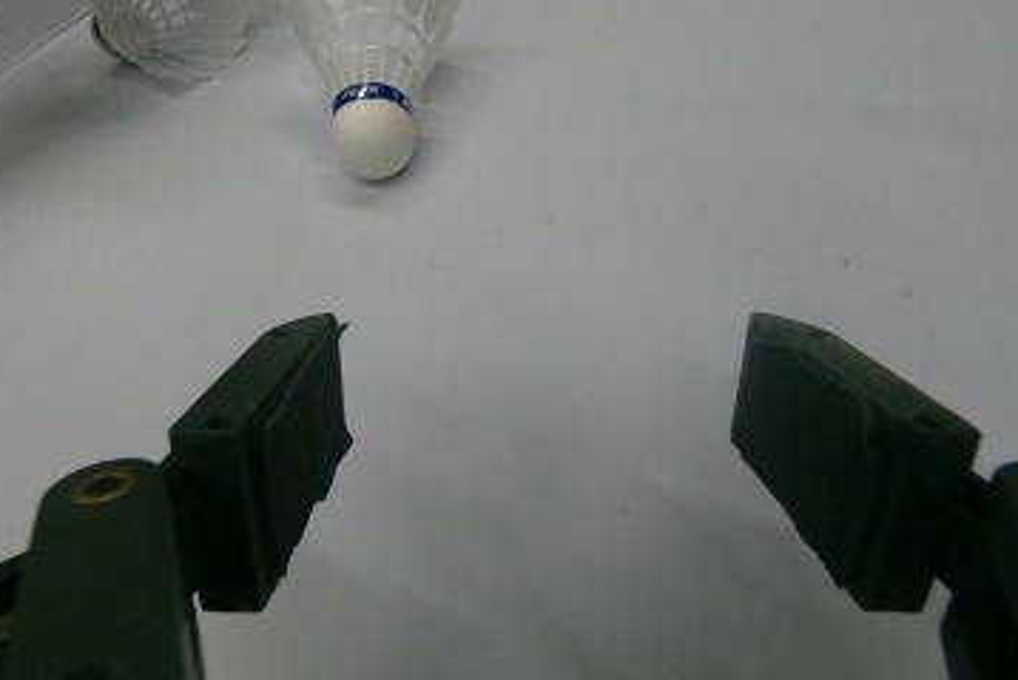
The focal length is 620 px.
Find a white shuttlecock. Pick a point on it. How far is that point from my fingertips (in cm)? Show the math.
Where the fingertips would meet: pixel (539, 386), depth ~ 11.2 cm
White shuttlecock: pixel (174, 35), depth ~ 28.7 cm
Forward = object depth - fingertip depth = 28.7 - 11.2 = 17.5 cm
Right of the fingertips ~ -15.7 cm
Down from the fingertips ~ -15.1 cm
Distance = sqrt(forward**2 + right**2 + down**2) = sqrt(17.5**2 + (-15.7)**2 + (-15.1)**2) = 27.9 cm
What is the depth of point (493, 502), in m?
0.125
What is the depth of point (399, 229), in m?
0.185
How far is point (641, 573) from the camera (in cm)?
11.1
